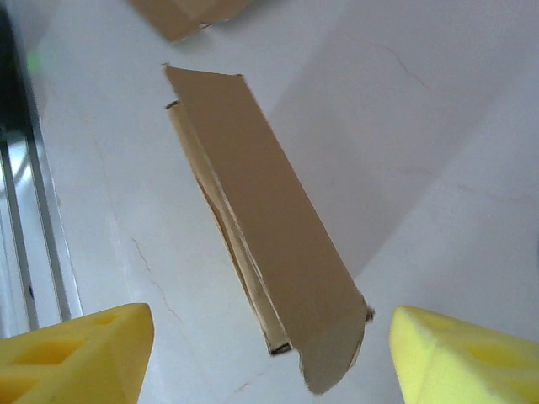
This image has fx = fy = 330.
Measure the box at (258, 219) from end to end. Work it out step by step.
Actual size ≈ 17.4 cm
Opposite edges: (174, 67), (344, 373)
Size in pixels = √((344 - 174)² + (373 - 67)²) = 350 px
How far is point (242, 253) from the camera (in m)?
0.162
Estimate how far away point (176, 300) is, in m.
0.306
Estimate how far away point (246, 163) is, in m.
0.160
